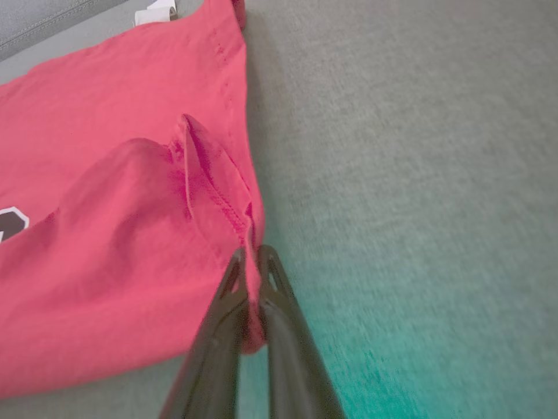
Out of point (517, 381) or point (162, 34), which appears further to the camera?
point (162, 34)

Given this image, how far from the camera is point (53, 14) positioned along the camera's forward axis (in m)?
0.395

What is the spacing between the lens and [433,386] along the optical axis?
0.096 m

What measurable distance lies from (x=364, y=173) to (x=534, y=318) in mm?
79

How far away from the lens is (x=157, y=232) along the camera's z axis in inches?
4.57

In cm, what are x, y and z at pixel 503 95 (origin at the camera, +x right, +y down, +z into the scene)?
(10.1, -5.2, 14.1)

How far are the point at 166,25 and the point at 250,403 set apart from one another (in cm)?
22.7

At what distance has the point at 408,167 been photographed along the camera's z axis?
0.424 ft

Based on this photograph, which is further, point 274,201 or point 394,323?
point 274,201

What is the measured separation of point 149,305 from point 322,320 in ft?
0.219

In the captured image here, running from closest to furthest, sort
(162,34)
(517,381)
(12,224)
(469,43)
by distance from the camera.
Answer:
(517,381)
(12,224)
(469,43)
(162,34)

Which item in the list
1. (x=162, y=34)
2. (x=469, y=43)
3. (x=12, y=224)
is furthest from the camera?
(x=162, y=34)

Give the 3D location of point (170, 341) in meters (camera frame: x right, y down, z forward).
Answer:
(-0.040, 0.048, 0.099)

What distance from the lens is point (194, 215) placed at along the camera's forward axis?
0.380 ft

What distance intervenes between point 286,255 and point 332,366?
0.044 meters

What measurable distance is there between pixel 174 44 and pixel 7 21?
44.4cm

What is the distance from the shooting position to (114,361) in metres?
0.099

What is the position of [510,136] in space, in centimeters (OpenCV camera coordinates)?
(9.7, -3.1, 13.1)

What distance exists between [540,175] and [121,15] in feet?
1.040

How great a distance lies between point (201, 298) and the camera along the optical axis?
0.337 feet

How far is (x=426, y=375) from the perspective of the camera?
9.7 cm

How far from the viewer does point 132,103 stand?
0.167 m

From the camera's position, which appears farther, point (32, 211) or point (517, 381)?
point (32, 211)
